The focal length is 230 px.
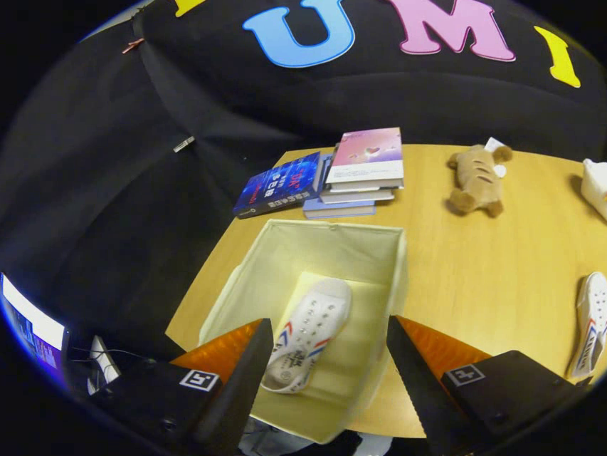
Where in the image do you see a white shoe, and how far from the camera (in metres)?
(307,335), 0.323 metres

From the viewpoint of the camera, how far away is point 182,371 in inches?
2.73

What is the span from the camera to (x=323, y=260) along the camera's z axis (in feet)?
1.25

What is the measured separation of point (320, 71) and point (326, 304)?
2.416ft

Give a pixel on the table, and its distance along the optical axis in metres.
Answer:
[488,263], 0.313 metres

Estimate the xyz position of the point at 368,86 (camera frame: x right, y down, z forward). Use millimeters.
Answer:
(182, -494, 565)

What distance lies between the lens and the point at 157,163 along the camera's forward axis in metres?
0.79

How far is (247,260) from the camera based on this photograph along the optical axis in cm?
31.0

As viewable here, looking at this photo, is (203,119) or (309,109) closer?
(309,109)

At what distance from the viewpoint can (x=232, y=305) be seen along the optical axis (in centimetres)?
27.8

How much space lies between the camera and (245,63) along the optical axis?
24.18 inches

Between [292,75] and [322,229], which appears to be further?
[292,75]

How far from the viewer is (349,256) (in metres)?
0.34

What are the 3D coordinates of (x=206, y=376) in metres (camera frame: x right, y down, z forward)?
(-0.042, 0.067, 0.069)

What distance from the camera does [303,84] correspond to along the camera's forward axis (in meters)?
0.64

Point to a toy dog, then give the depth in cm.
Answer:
(477, 178), 37.5 cm

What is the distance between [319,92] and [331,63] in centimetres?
13.3

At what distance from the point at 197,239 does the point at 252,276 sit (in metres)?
0.77

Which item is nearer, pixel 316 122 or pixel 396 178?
pixel 396 178

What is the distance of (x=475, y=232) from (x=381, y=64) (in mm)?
578

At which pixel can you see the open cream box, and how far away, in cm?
[381, 249], 28.5 cm
